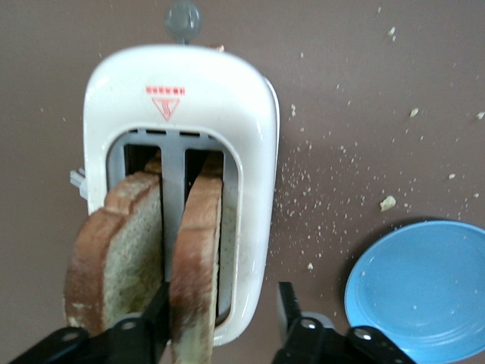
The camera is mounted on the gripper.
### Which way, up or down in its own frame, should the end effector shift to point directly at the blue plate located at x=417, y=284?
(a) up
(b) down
b

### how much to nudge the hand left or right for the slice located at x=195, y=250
1.2 centimetres to the left.

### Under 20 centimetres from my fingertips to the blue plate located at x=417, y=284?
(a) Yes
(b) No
b

